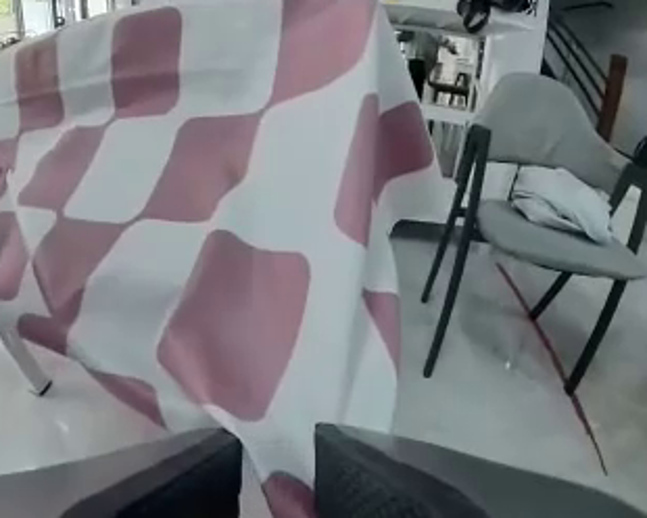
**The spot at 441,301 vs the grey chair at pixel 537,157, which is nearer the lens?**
grey chair at pixel 537,157

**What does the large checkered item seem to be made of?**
It seems to be made of soft fabric.

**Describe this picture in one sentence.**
A gripper's two dark fingers point toward a hanging pink and white checkered cloth, with a chair on a pale, shiny floor to the right.

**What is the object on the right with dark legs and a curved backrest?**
A grey chair

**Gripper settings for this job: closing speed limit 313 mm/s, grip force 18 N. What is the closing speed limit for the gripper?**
313 mm/s

